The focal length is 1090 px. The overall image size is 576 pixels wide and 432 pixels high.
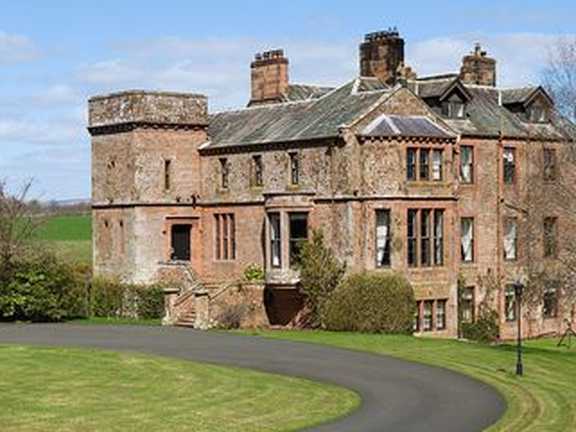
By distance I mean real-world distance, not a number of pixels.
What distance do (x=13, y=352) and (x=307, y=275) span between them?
13.6 meters

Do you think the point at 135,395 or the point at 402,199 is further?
the point at 402,199

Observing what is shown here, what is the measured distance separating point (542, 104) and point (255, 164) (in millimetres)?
15337

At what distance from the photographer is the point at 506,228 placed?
5234cm

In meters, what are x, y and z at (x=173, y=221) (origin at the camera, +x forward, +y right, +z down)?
(52.67, -5.54, 0.26)

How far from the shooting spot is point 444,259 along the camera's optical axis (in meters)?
47.4

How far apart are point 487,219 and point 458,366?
1845 cm

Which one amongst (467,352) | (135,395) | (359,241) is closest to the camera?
(135,395)

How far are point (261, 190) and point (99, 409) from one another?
24.8 m

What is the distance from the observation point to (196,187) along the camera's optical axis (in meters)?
53.3

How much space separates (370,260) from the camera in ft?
149

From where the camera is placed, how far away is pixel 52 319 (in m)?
51.2

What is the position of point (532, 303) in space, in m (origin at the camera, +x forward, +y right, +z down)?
(53.62, 12.12, 4.36)

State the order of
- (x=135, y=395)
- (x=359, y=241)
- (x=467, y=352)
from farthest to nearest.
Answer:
(x=359, y=241) → (x=467, y=352) → (x=135, y=395)

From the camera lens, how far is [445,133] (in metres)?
47.1

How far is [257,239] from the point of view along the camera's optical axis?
50115 millimetres

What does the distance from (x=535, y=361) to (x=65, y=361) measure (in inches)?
595

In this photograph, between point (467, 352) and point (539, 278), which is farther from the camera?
point (539, 278)

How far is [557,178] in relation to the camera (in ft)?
176

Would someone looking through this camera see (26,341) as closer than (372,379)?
No

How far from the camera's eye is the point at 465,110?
51984 millimetres

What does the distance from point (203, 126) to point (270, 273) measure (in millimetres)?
9987

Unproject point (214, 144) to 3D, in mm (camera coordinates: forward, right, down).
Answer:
(52376, -3531, -3457)
